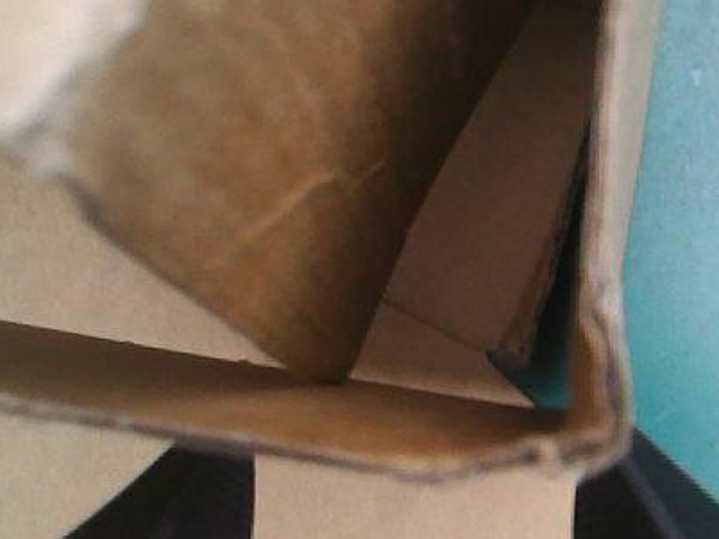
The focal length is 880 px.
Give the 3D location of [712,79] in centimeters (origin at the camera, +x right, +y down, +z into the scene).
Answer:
(9.6, -5.1, 23.4)

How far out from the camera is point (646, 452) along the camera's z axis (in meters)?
0.105

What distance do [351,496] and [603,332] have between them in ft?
0.284

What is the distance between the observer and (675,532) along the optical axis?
88 millimetres

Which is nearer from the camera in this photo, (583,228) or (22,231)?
(583,228)

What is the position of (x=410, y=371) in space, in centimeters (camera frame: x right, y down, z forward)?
(1.5, 2.9, 25.5)

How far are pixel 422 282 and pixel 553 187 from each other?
0.151 ft

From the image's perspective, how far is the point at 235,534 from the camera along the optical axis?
11.3cm

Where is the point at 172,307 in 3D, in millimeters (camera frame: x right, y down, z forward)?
(-57, 11, 276)

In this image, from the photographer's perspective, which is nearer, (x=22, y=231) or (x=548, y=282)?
(x=548, y=282)

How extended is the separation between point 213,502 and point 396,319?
15.8cm

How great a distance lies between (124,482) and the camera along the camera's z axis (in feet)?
0.916

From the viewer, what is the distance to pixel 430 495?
0.827ft

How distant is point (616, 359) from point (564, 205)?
0.044 m

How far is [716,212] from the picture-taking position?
233mm

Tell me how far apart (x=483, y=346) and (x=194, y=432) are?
0.497ft

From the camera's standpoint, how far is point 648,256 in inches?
9.37

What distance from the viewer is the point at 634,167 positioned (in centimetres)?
23.9

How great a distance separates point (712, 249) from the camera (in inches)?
9.19

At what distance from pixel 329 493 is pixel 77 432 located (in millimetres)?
84

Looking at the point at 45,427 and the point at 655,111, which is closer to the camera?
the point at 655,111
